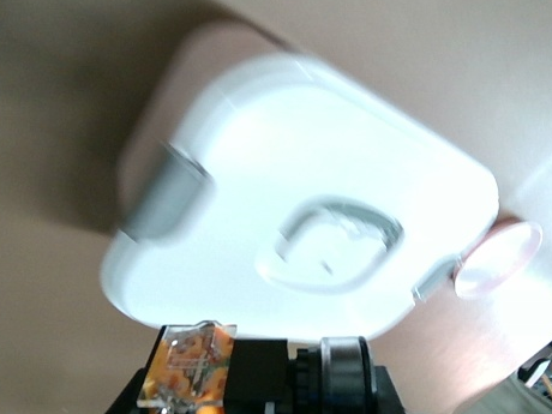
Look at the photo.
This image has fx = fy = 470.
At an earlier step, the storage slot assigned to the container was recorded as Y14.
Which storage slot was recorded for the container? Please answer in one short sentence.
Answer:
The recorded storage slot was Y14.
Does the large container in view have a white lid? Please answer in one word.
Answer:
Yes
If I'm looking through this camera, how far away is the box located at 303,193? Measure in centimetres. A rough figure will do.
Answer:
33
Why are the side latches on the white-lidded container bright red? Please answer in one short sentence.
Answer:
The side latches are grey, not bright red.
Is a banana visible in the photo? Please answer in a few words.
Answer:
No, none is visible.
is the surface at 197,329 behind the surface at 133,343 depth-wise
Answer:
Nope.
